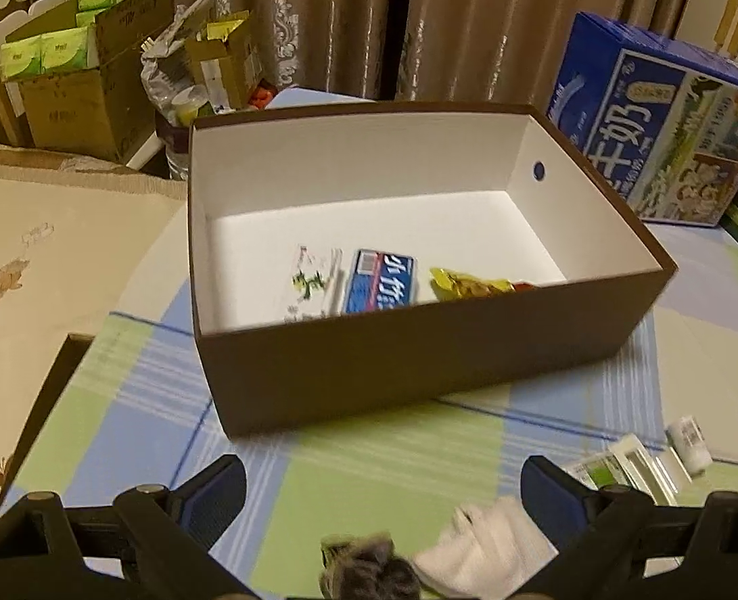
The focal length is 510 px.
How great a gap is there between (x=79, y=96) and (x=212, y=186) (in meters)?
0.79

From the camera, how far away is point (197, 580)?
64mm

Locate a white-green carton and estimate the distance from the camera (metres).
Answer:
[312, 280], 0.410 metres

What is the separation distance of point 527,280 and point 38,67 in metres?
1.09

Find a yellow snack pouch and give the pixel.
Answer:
(468, 283)

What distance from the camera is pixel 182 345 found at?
391 mm

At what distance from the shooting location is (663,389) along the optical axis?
0.41m

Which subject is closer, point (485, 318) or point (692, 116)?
point (485, 318)

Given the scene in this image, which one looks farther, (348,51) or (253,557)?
(348,51)

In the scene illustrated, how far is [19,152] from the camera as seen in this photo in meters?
1.08

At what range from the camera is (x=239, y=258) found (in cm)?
45.7

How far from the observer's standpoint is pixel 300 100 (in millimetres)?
674

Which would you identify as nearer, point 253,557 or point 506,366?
point 253,557

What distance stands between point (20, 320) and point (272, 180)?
1.912ft

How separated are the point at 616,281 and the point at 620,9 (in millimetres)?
1200

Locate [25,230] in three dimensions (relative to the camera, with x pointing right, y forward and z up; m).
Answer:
(-0.717, 0.881, 0.162)

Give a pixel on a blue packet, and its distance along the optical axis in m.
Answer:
(381, 290), 0.404 m

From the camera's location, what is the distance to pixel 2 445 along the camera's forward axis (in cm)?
57.4

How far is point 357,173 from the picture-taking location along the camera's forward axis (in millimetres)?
498

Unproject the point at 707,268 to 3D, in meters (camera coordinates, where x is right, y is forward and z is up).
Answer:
(0.421, 0.533, 0.049)
